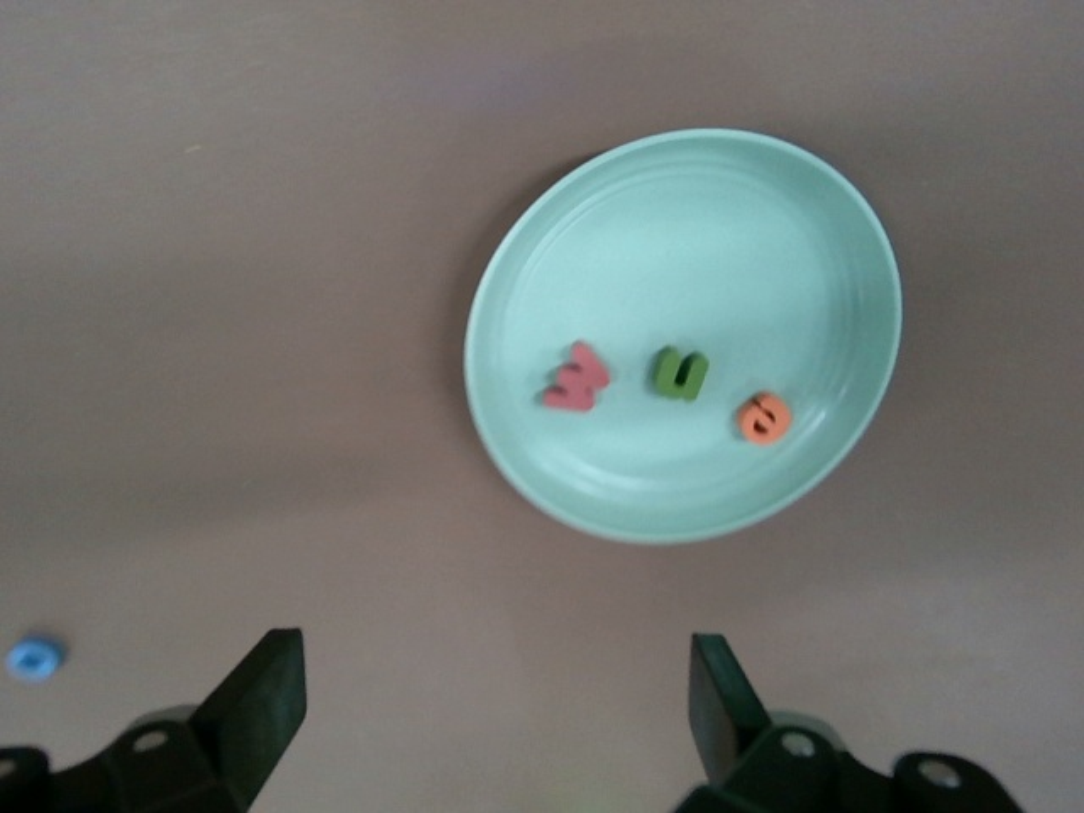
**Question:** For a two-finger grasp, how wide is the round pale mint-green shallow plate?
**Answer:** 197mm

